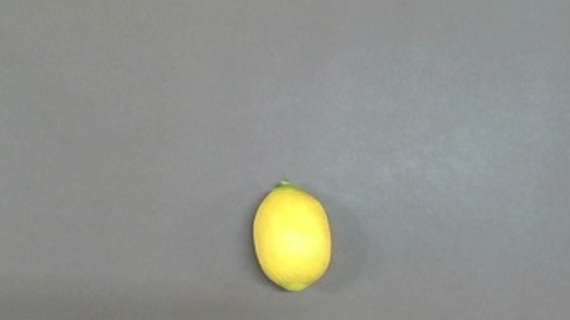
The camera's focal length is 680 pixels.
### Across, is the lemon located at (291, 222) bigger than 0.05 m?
yes

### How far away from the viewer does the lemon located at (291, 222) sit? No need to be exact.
54 cm

